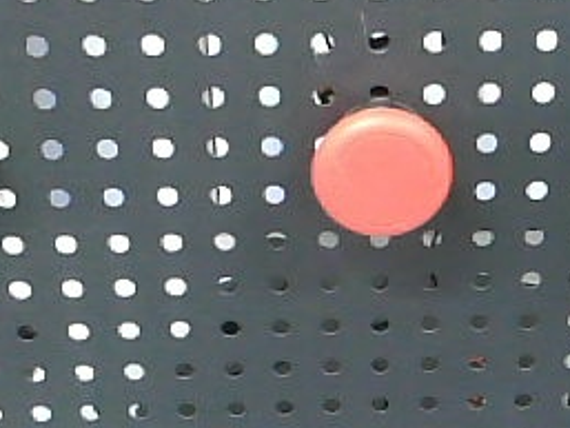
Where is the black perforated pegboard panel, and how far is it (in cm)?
(211, 196), 32.5 cm
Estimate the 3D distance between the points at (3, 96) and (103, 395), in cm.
10.6
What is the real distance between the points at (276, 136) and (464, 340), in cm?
9.1
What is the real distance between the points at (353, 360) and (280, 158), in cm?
7.4
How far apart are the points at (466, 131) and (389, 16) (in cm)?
4.2
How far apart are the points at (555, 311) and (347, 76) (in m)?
0.102
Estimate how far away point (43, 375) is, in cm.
35.2
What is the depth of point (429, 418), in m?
0.364
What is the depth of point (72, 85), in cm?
30.7
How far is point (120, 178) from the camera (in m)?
0.321
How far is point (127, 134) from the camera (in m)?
0.315
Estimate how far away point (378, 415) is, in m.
0.363
